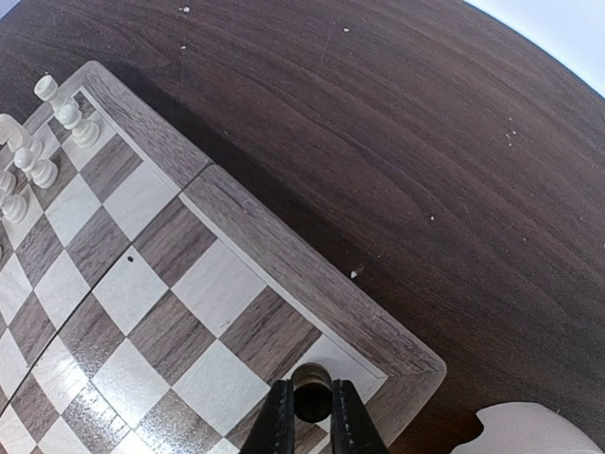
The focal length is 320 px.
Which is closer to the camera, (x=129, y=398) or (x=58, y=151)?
(x=129, y=398)

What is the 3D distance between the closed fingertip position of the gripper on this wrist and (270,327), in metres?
0.038

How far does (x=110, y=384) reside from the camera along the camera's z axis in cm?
11.2

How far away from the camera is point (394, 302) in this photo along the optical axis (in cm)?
15.2

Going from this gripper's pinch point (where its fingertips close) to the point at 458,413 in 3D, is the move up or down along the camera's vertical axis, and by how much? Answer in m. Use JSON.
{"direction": "down", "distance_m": 0.044}

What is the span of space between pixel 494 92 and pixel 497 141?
0.048 metres

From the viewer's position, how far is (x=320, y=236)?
0.530ft

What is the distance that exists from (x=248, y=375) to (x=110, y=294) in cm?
7.2

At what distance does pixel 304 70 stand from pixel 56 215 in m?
0.175

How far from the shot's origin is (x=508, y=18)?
0.782ft

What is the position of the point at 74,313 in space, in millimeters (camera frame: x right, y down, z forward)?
(-110, 42, 120)

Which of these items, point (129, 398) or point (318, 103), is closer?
point (129, 398)

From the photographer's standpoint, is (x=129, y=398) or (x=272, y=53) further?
(x=272, y=53)

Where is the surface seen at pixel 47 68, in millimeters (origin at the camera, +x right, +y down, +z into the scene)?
(-239, -143, 203)

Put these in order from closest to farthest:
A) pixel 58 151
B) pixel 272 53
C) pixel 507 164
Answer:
pixel 58 151
pixel 507 164
pixel 272 53

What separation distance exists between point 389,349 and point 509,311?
8.4cm

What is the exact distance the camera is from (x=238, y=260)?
13.1cm

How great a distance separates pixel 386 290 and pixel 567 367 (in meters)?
0.135

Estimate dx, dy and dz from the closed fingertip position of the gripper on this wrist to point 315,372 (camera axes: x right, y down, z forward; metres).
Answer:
(0.001, -0.001, 0.015)

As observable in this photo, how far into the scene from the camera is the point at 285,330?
0.123 meters

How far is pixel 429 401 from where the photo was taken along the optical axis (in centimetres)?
13.6

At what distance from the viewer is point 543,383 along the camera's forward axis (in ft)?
0.450

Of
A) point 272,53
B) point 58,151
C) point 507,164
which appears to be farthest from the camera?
point 272,53

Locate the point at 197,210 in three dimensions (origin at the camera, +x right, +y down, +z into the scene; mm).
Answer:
(-49, -6, 137)

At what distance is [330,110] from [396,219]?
0.077 m

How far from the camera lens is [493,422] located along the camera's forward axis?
11.8cm

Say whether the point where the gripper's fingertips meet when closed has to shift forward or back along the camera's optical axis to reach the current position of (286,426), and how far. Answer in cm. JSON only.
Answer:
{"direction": "back", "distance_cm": 2.5}
